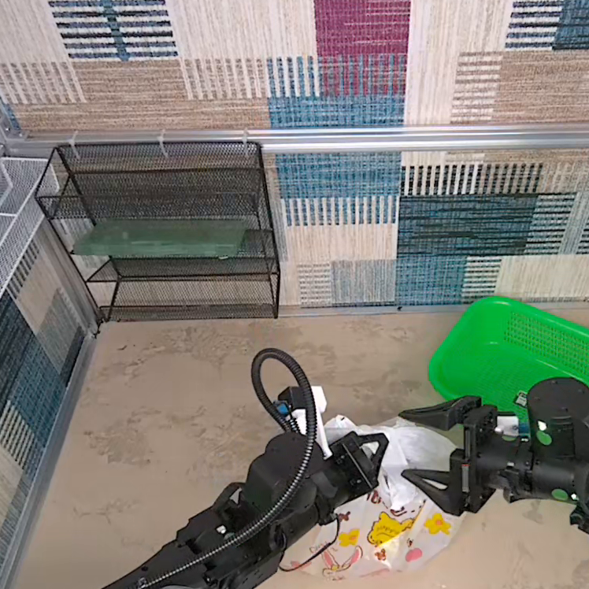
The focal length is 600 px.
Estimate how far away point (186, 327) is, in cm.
122.1
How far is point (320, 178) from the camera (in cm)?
104.5
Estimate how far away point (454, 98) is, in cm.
93.1
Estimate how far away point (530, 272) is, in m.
1.221
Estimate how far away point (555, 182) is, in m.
1.061
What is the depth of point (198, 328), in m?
1.206
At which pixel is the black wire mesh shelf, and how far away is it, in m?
(163, 229), 1.091 m
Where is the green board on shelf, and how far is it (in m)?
(135, 238), 1.001 m
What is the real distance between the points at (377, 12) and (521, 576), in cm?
83.2
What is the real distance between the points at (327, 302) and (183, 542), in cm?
77.4
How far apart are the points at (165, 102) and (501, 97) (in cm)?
52.0
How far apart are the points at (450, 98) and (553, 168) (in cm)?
23.5
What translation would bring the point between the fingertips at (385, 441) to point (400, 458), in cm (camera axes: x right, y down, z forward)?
1.8, 2.0, -1.0
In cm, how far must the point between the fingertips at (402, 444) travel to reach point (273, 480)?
18.8
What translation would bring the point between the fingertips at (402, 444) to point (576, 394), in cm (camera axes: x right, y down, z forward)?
14.2, -6.4, -15.0
